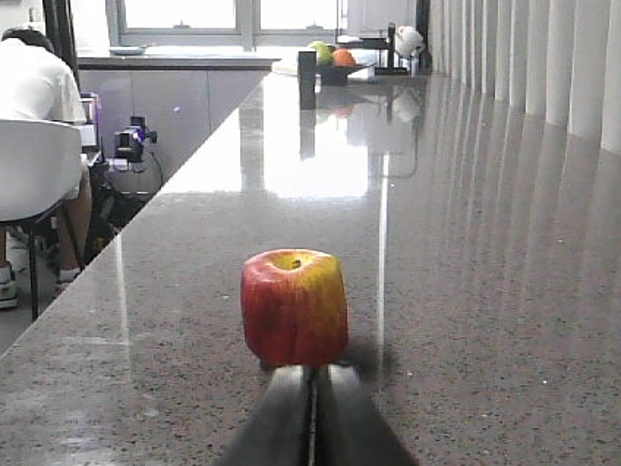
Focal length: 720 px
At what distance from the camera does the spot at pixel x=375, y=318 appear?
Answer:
approximately 20.5 inches
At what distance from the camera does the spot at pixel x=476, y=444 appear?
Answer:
approximately 14.5 inches
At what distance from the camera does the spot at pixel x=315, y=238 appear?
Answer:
approximately 28.2 inches
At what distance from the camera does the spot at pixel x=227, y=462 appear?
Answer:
approximately 3.6 inches
